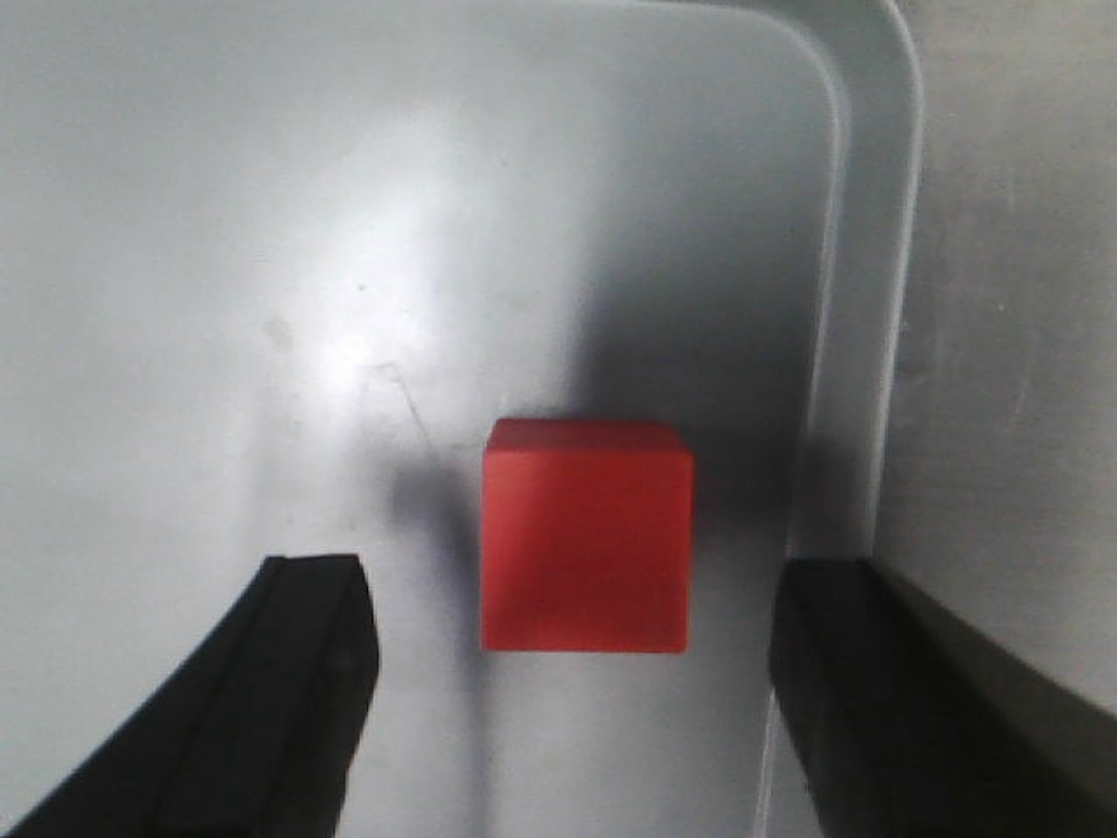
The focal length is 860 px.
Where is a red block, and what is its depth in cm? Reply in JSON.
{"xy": [587, 501], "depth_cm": 13.8}
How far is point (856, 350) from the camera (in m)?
0.164
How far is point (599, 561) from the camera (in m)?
0.138
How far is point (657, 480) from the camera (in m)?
0.137
